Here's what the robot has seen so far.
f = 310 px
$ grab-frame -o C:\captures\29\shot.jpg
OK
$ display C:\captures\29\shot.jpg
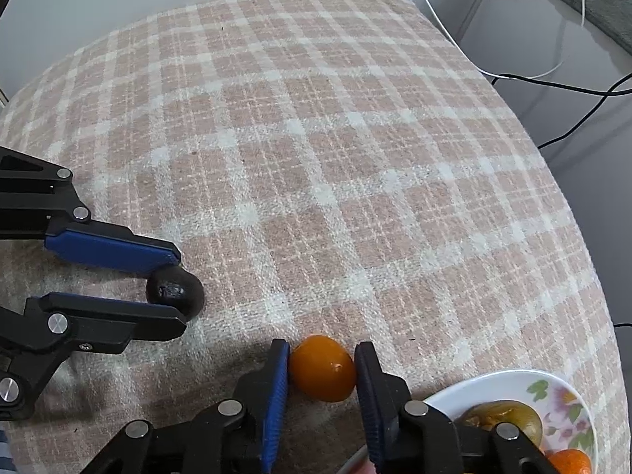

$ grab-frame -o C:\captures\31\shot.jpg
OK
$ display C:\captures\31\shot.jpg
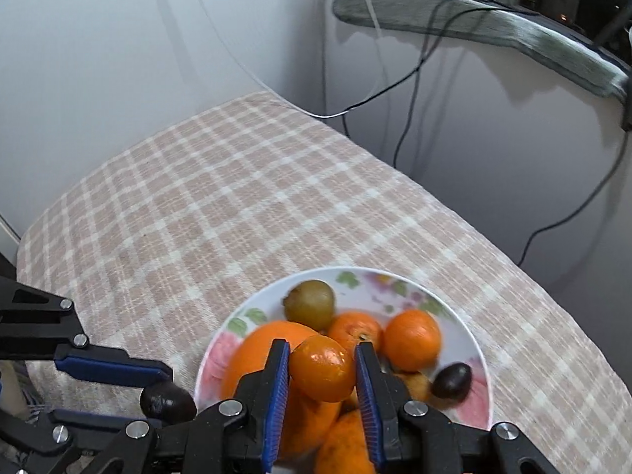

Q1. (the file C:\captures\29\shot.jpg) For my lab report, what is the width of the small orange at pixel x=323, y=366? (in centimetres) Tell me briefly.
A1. 2.8cm wide.

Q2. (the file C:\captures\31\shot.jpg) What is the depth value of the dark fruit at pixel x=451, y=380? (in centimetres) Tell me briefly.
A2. 15.6cm.

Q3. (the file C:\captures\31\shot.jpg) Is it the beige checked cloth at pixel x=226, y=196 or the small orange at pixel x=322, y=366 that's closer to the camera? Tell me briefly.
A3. The small orange, by the look of it.

